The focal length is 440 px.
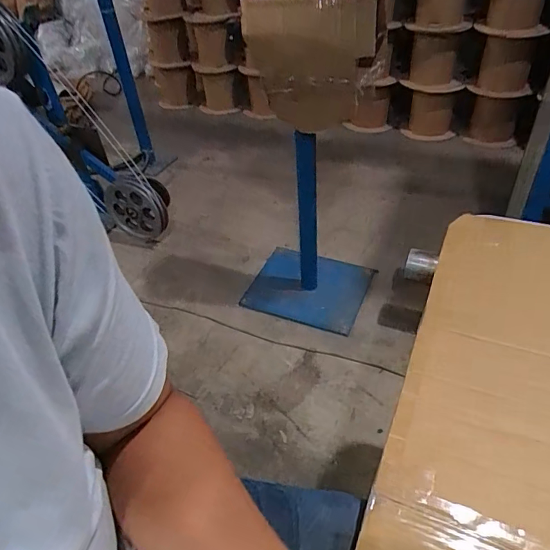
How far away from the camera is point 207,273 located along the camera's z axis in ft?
6.292

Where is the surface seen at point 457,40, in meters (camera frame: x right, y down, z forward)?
(0.949, -1.218, 2.310)

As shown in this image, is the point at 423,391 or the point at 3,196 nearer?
the point at 3,196

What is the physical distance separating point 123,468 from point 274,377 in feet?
3.803

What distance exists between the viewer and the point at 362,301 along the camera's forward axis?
1.717 metres

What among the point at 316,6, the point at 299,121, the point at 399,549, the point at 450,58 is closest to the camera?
the point at 399,549

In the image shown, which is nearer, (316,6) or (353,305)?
(316,6)

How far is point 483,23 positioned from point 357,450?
7.127 ft

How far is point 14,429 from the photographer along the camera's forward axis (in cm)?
21.8

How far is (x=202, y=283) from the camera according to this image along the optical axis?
6.156ft

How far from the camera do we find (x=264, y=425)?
136.9cm

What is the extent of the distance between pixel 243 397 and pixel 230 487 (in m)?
1.149

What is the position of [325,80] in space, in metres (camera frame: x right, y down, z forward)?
(0.137, -0.528, 1.212)

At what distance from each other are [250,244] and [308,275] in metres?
0.466

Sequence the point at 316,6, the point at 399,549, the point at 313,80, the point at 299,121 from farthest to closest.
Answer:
the point at 299,121 > the point at 313,80 > the point at 316,6 > the point at 399,549

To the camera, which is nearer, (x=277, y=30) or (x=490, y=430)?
(x=490, y=430)

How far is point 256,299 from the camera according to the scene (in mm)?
1765

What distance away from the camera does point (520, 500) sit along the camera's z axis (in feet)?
1.581

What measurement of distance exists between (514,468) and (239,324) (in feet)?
4.051

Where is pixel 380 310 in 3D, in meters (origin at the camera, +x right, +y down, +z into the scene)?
(0.396, 0.134, 1.661)

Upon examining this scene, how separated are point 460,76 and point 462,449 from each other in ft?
8.151

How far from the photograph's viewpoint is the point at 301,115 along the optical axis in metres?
1.414

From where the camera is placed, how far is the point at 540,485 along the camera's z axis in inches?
19.40
